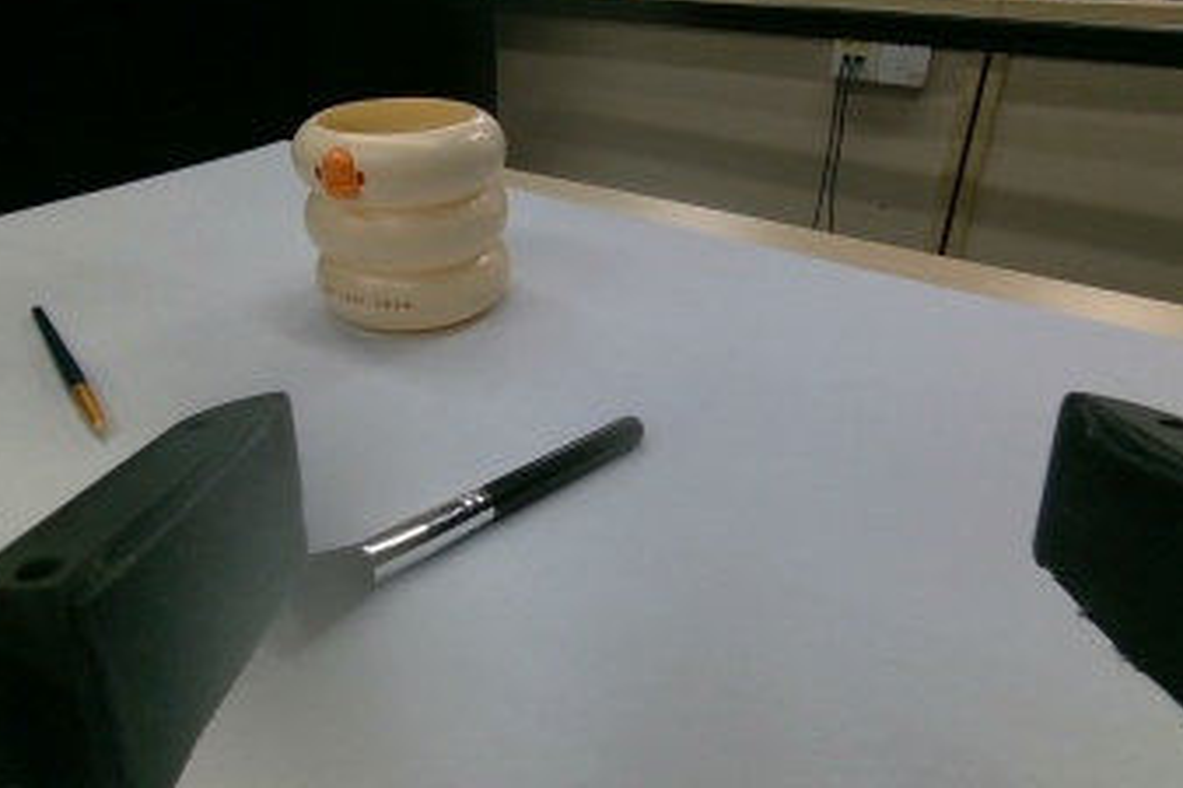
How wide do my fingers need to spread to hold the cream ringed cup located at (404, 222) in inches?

3.8 inches

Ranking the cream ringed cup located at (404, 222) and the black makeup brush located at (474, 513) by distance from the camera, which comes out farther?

the cream ringed cup

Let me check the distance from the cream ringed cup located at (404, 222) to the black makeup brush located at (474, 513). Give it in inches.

6.2 inches

